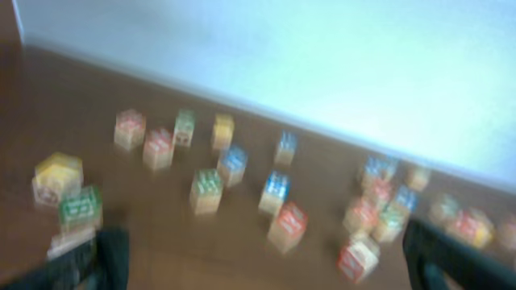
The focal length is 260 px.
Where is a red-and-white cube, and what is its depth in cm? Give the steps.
Position in the image: (158, 148)
Edge pixels: (143, 149), (173, 149)
Size in the image = 173 − 143 = 30 px
Real size ≈ 4.1 cm
Distance = focal length × real size ÷ size in the image = 260 × 4.1 ÷ 30 = 35.5 cm
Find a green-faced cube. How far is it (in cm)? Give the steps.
Position in the image: (206, 185)
Edge pixels: (191, 191), (221, 191)
Size in the image = 221 − 191 = 30 px
Real size ≈ 3.7 cm
Distance = focal length × real size ÷ size in the image = 260 × 3.7 ÷ 30 = 32.1 cm
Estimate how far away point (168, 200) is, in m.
0.33
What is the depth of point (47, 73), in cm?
51.0
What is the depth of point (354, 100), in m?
0.60
